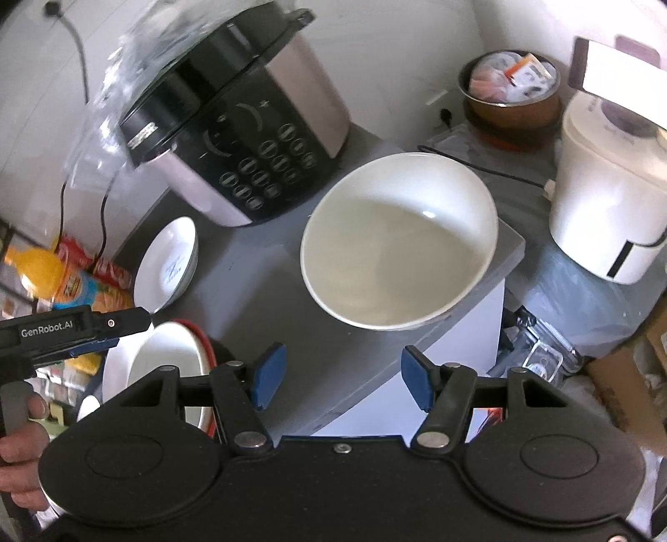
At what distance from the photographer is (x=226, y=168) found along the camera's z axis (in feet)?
0.934

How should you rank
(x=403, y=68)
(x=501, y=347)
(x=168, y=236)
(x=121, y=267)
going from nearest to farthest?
(x=168, y=236)
(x=121, y=267)
(x=403, y=68)
(x=501, y=347)

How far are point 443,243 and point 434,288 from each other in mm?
41

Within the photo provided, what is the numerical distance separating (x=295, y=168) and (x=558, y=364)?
692 mm

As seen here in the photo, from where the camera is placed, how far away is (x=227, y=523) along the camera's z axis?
0.034m

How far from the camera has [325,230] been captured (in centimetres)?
26.3

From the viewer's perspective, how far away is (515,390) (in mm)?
72

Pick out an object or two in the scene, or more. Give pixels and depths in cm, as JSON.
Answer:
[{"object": "loose bowl", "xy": [398, 241], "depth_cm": 28.4}]

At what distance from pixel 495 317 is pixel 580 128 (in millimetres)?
278

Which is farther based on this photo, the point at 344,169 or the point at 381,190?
the point at 344,169

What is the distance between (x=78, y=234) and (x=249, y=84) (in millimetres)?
520

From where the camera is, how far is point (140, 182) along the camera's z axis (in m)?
0.489

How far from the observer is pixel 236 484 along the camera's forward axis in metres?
0.043

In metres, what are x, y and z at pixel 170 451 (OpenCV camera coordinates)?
(-0.034, 0.035, 0.047)

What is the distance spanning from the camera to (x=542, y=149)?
1.689 ft

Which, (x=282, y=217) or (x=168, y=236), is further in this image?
(x=168, y=236)

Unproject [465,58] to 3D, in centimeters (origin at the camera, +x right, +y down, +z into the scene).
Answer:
(34.3, -60.5, 65.1)

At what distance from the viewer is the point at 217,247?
436mm
